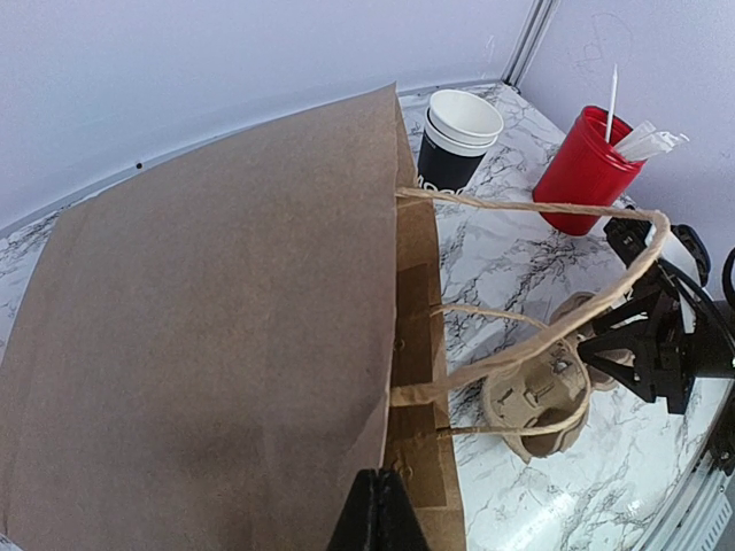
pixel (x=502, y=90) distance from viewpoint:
69.2 centimeters.
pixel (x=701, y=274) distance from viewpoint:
34.6 centimeters.
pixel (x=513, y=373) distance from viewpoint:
35.6 centimeters.
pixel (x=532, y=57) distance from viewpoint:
69.5 centimeters.
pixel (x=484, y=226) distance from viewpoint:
47.6 centimeters.
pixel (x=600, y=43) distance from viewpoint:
55.1 centimeters.
